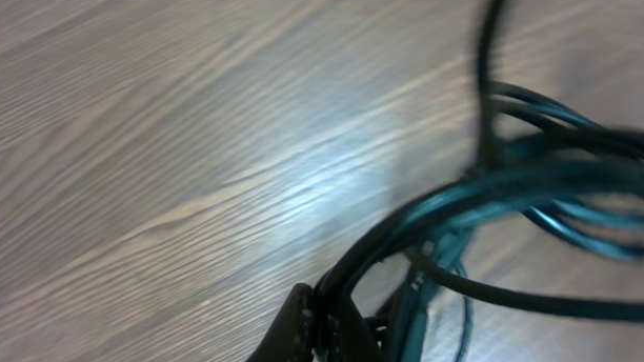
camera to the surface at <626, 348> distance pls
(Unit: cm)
26.7 cm.

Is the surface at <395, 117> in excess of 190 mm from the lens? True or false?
True.

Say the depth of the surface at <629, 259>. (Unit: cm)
27.7 cm.

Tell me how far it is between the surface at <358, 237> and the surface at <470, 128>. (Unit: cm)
13.6 cm.

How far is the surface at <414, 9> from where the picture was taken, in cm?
31.4 cm.

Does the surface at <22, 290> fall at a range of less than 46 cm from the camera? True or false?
True.

